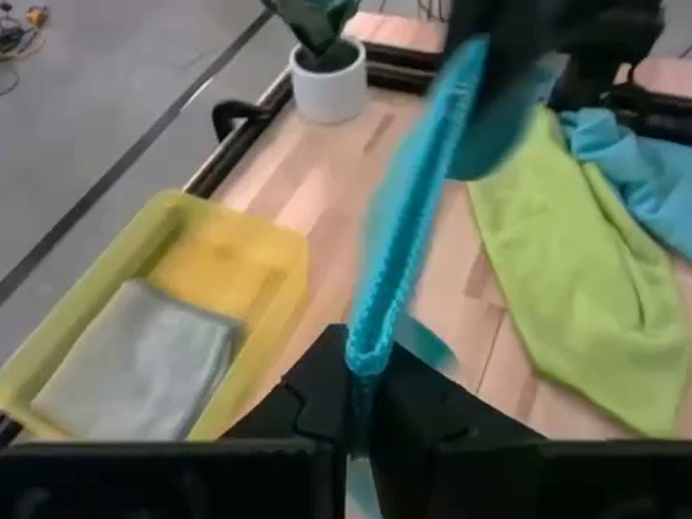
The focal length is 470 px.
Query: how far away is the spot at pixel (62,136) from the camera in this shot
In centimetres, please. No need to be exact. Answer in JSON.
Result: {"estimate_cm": 200}
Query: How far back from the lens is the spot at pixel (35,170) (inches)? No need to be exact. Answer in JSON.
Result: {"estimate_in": 74}
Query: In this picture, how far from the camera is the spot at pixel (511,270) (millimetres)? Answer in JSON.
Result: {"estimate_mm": 474}
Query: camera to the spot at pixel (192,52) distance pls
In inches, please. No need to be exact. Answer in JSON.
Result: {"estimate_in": 91}
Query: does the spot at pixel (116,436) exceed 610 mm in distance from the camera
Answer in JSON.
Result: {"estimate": false}
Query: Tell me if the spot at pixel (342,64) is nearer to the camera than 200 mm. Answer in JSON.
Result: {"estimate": false}
